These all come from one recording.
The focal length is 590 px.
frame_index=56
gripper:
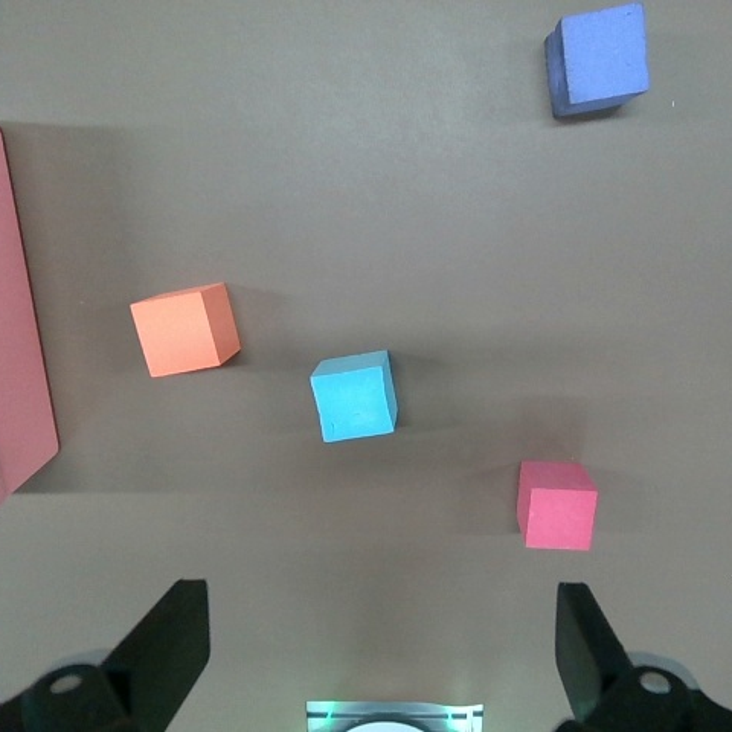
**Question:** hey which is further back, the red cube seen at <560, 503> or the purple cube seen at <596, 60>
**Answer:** The red cube.

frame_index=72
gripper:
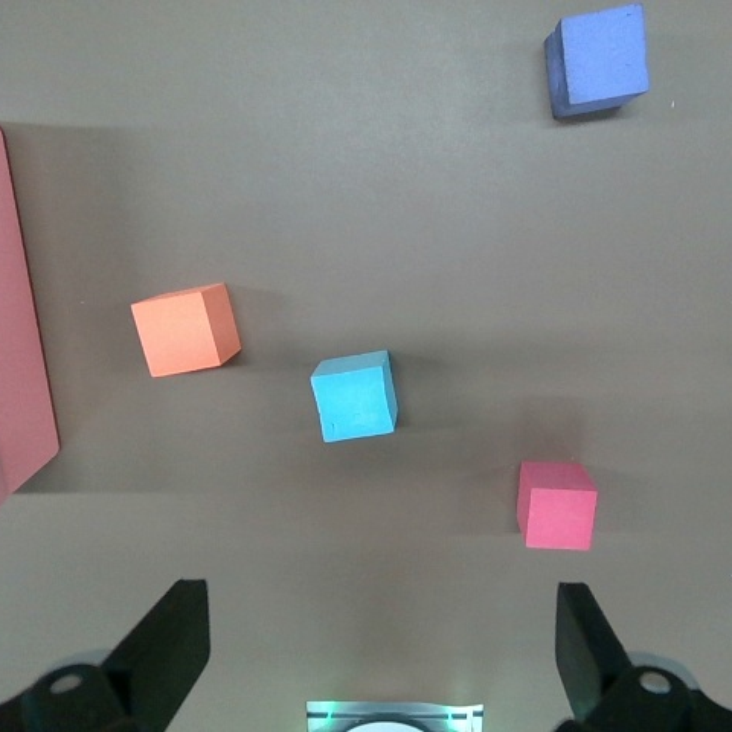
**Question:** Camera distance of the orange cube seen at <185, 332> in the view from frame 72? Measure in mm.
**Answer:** Approximately 475 mm.

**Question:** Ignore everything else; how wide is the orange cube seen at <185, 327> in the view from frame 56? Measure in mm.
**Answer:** Approximately 77 mm.

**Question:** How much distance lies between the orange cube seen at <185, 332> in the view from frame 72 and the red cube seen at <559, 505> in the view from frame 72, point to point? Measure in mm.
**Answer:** Approximately 347 mm.

